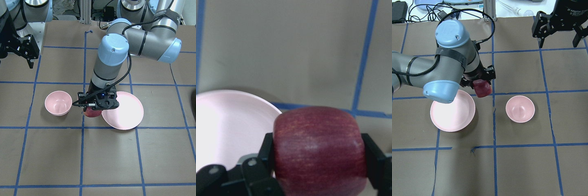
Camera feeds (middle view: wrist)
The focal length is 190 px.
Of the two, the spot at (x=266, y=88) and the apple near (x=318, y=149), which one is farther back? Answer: spot at (x=266, y=88)
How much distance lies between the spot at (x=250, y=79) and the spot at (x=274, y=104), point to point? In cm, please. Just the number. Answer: 4.9
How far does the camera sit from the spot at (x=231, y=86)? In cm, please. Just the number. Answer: 27.4
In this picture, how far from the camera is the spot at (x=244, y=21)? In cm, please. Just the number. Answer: 26.8
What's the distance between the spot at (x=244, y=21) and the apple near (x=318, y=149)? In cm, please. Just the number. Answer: 22.0
